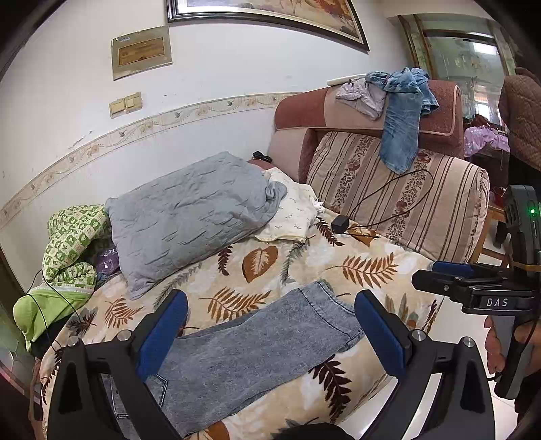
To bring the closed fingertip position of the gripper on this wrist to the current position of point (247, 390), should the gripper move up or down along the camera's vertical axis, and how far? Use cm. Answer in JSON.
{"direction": "down", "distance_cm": 22.3}

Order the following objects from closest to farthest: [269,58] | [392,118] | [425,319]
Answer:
[425,319] < [392,118] < [269,58]

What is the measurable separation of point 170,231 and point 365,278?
59.1cm

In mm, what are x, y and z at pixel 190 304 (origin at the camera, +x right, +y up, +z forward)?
(-212, -191, 507)

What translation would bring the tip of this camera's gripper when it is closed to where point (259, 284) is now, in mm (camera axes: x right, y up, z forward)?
(-25, -101, 411)

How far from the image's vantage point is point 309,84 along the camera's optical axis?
1.208 meters

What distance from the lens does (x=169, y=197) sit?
684 mm

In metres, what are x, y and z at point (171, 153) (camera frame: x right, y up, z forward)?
(-0.497, 0.404, 0.921)

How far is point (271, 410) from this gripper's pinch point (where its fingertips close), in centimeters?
28.1

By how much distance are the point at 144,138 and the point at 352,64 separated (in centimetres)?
185.4

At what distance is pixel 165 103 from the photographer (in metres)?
0.803

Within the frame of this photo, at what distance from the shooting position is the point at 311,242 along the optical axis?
0.665m

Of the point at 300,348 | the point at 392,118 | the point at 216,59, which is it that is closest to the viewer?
the point at 300,348

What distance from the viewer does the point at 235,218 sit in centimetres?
68.3

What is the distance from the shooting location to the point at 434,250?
458 millimetres

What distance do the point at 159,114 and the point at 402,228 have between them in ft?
3.808

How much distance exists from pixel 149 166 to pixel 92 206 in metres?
0.354

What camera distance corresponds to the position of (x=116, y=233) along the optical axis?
1.973 ft

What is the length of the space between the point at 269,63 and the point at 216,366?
4.918ft

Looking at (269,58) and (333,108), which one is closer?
(333,108)

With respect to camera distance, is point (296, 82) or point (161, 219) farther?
point (296, 82)

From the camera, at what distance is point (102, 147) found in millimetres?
697

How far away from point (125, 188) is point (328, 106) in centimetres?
104.3

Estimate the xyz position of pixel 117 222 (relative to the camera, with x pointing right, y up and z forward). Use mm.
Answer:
(-552, 38, 609)

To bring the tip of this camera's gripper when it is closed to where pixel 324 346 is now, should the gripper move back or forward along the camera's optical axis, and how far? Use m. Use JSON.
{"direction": "forward", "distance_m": 0.185}

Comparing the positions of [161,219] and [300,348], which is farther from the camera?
[161,219]

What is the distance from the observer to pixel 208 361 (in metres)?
0.324
